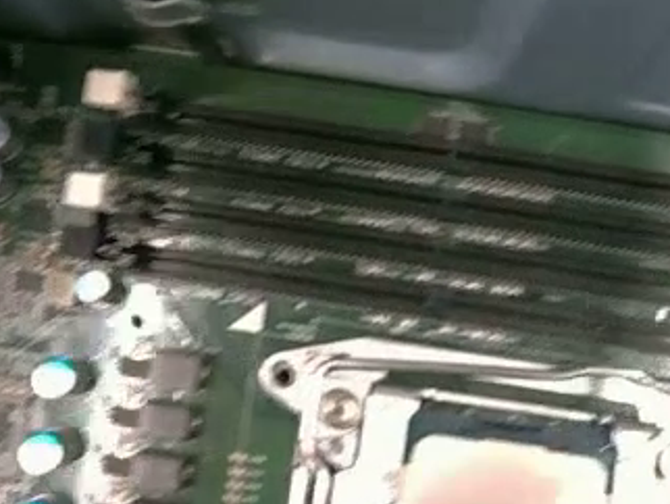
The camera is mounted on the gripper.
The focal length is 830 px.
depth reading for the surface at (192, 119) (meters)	0.18
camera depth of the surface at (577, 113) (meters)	0.18
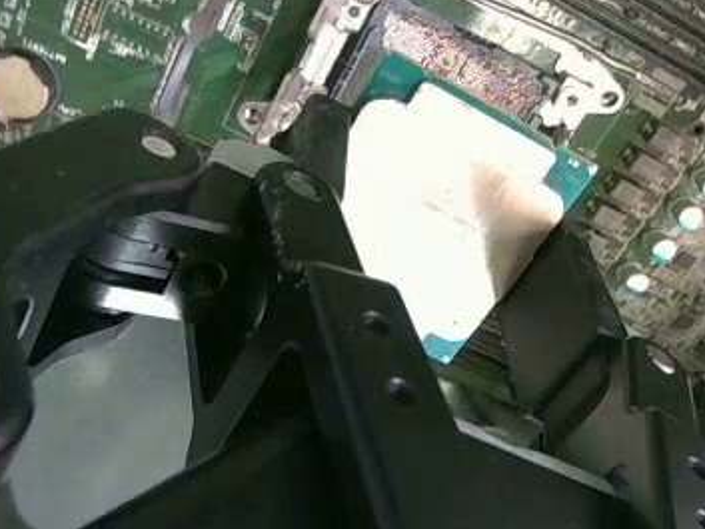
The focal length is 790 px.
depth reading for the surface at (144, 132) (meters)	0.11
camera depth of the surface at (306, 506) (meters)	0.07
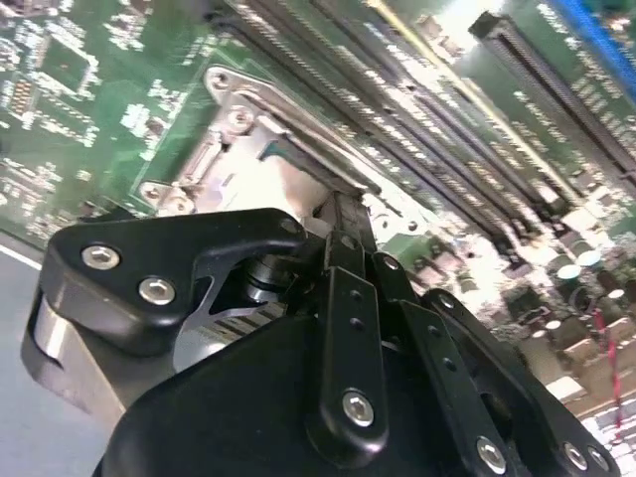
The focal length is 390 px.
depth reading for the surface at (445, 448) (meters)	0.07
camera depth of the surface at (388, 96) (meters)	0.14
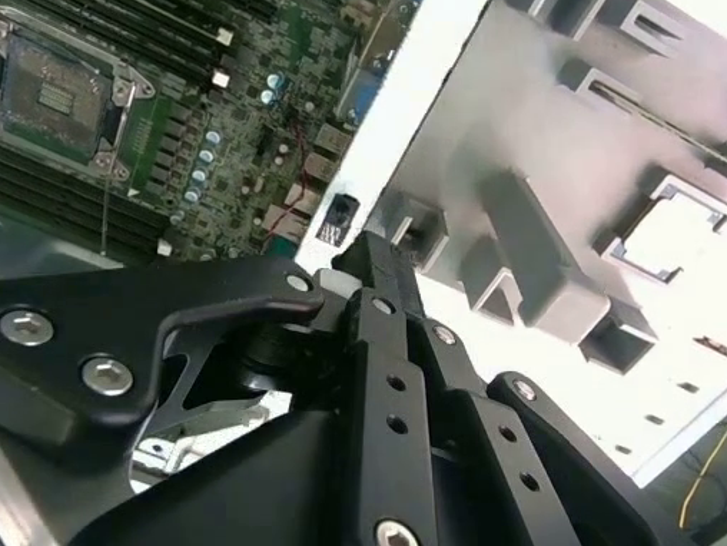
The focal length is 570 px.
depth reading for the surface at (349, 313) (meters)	0.12
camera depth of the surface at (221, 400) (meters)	0.11
